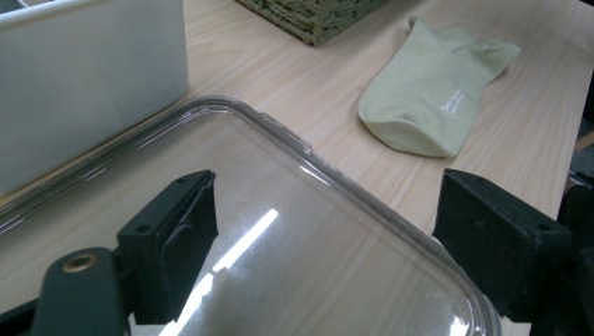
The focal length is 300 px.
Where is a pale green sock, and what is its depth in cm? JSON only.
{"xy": [422, 95], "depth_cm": 22.8}
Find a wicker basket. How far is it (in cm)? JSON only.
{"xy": [314, 18], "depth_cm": 22.5}
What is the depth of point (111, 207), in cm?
14.3
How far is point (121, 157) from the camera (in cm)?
15.8
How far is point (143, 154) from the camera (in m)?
0.162
